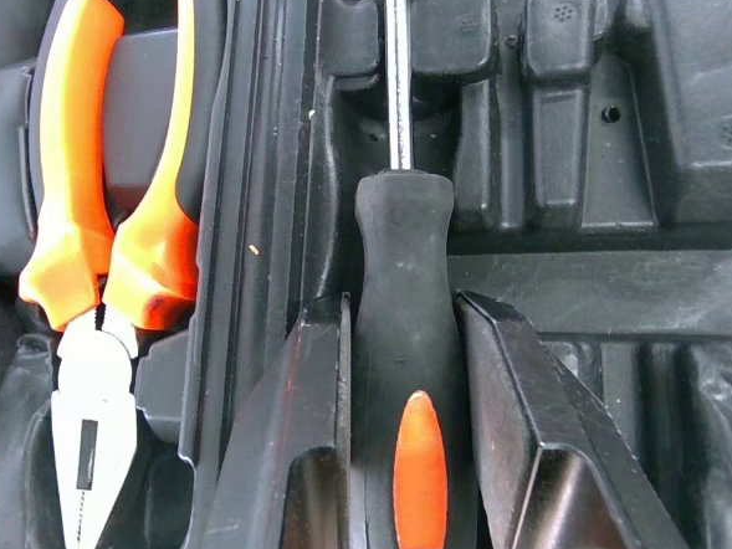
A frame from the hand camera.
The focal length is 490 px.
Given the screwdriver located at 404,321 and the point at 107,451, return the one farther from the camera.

The point at 107,451, by depth.

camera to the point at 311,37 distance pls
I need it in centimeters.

Looks like 11 cm.

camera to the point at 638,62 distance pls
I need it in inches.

4 in from the camera.

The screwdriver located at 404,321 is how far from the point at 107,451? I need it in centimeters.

It comes to 7 cm.

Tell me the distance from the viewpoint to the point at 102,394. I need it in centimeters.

It's about 11 cm away.

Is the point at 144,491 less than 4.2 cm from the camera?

Nope.

